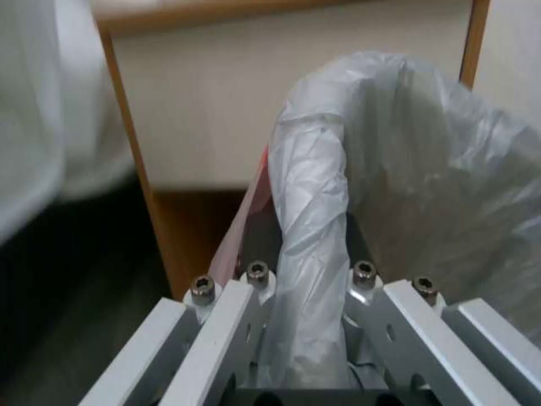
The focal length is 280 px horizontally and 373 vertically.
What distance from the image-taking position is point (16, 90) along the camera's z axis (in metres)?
0.192

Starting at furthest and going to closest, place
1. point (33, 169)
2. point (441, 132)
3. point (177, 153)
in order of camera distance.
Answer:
point (177, 153) > point (33, 169) > point (441, 132)

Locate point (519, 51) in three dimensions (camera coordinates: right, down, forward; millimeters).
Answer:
(450, -204, 497)

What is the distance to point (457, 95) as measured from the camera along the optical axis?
0.126 metres

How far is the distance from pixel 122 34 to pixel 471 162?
0.318 meters

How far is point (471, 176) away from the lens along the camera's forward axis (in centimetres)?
13.7

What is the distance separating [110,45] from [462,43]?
1.150 ft

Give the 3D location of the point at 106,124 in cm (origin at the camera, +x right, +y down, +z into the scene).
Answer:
(-22.3, -7.9, 37.1)

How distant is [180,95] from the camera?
0.306 meters

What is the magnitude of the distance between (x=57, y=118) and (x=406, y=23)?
0.293 m

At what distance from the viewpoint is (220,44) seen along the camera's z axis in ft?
0.905

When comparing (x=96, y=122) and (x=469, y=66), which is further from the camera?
(x=96, y=122)

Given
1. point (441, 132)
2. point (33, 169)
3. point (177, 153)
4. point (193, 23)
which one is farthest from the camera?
point (177, 153)

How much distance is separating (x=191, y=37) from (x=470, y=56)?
26.7 cm

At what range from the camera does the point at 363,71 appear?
0.115 metres

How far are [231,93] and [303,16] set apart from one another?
0.306 feet

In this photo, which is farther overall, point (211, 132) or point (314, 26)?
point (211, 132)

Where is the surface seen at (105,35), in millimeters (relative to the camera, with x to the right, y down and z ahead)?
(-175, -132, 289)

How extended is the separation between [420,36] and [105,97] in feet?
1.232

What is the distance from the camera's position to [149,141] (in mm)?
338

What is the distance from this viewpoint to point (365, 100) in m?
0.117

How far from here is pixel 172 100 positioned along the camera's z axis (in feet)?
1.019
